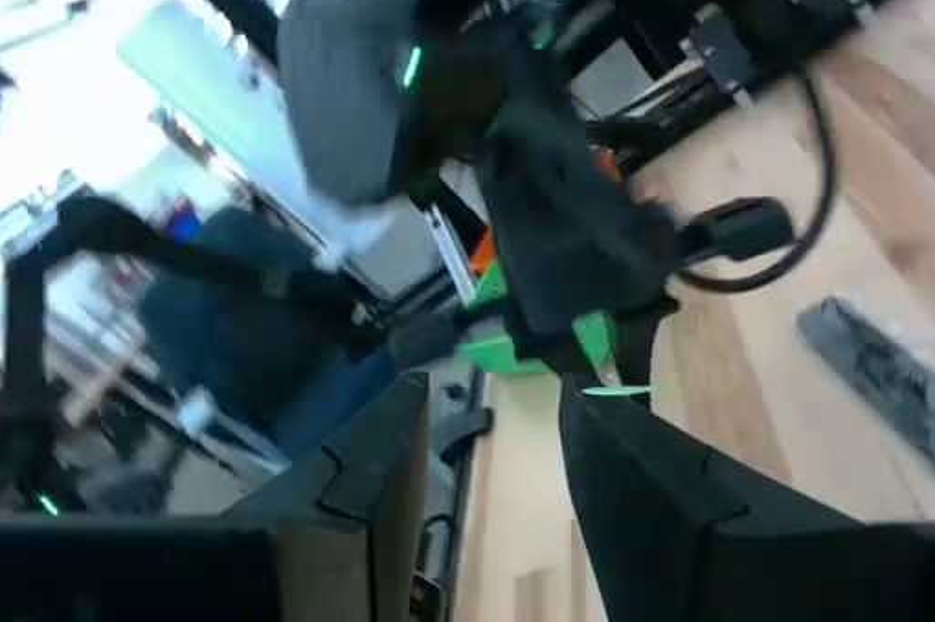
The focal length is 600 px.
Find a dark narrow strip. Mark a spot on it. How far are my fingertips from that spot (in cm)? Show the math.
Where the fingertips would meet: at (498, 397), depth ≈ 10.9 cm
Dark narrow strip: at (908, 384), depth ≈ 27.9 cm
Forward = object depth − fingertip depth = 27.9 − 10.9 = 17.0 cm
Right of the fingertips ≈ 21.1 cm
Down from the fingertips ≈ 2.4 cm
Total distance = √(forward² + right² + down²) = √(17.0² + 21.1² + 2.4²) = 27.2 cm
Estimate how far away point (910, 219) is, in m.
0.340
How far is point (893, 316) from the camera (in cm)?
30.9
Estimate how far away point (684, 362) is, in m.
0.396
